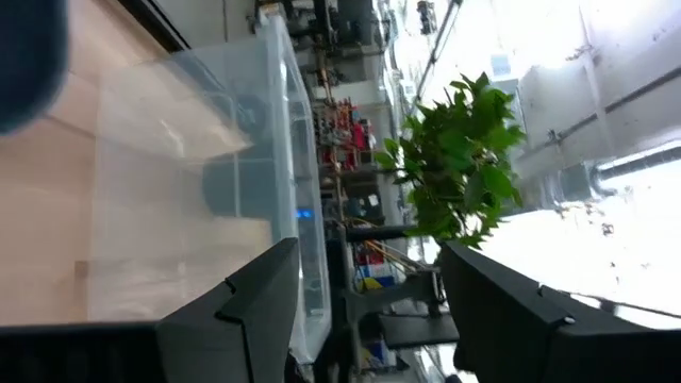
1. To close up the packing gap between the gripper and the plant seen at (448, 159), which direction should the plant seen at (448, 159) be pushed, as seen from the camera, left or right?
left
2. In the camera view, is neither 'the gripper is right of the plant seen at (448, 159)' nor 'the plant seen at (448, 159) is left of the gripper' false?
no
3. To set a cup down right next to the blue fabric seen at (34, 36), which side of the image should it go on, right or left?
left
